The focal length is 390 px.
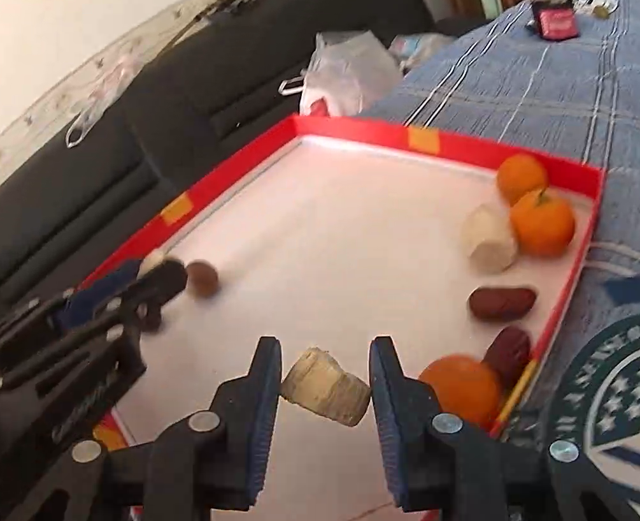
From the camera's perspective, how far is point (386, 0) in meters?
1.073

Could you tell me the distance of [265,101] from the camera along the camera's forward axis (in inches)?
39.74

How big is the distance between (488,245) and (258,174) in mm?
212

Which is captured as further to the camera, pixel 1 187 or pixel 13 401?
pixel 1 187

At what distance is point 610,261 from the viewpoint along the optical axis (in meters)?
0.160

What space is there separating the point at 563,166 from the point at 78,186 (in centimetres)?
107.0

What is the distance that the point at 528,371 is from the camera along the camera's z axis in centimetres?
11.6

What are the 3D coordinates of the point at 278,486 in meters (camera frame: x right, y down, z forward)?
(-0.017, 0.093, 0.141)

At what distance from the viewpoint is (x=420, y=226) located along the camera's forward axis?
22.1 centimetres

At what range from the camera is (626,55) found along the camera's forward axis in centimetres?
27.6

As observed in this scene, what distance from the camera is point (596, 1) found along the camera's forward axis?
381 millimetres

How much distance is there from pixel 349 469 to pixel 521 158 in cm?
17.7

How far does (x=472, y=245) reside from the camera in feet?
0.577

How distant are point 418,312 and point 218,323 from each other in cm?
11.1

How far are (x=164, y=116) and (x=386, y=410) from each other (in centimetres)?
103.1

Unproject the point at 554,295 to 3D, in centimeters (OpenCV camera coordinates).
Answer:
(10.8, 1.7, 15.8)

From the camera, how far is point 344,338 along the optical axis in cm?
18.4

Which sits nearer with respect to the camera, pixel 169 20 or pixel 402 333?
pixel 402 333

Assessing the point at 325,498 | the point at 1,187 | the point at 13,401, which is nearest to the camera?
the point at 13,401

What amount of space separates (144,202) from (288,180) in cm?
80.0

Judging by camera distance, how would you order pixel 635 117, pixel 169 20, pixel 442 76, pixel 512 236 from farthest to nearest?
pixel 169 20 → pixel 442 76 → pixel 635 117 → pixel 512 236

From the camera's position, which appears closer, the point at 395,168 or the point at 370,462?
the point at 370,462

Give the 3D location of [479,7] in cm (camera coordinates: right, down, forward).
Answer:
(64.6, -101.4, 124.7)
